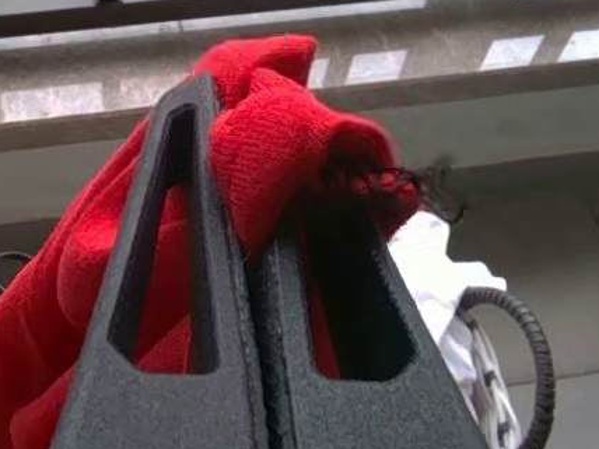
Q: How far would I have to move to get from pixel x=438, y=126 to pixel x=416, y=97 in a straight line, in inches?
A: Around 3.7 inches, point to point.
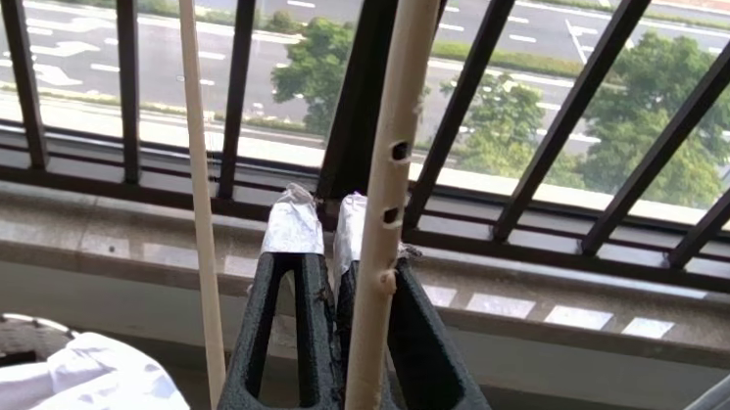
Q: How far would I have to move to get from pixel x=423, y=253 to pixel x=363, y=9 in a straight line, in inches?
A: Around 15.4 inches, point to point.
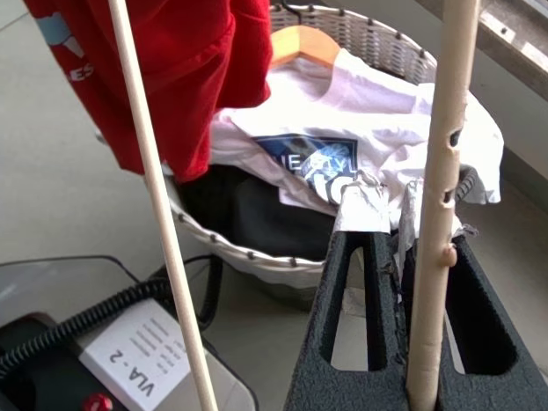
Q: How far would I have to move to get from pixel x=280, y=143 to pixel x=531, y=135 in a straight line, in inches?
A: Around 18.6 inches, point to point.
